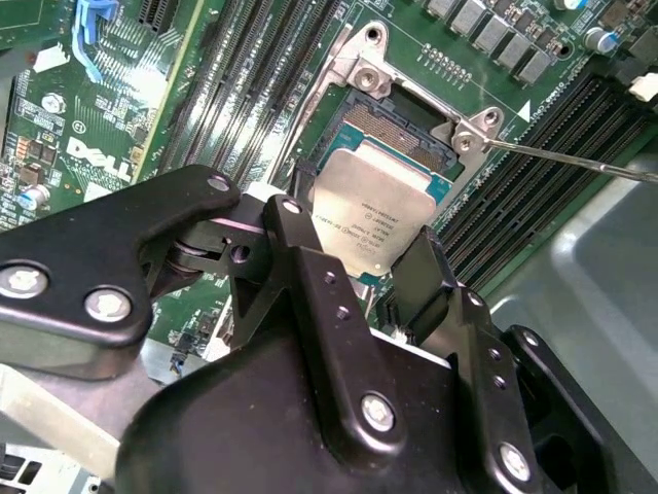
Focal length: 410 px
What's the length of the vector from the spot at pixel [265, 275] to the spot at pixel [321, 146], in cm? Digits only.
7.2
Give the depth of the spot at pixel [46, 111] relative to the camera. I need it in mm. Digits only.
158
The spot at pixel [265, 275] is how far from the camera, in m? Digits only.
0.111
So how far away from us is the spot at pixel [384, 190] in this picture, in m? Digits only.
0.142
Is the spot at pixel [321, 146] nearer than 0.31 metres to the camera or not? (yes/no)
yes
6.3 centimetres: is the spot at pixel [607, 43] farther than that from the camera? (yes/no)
yes
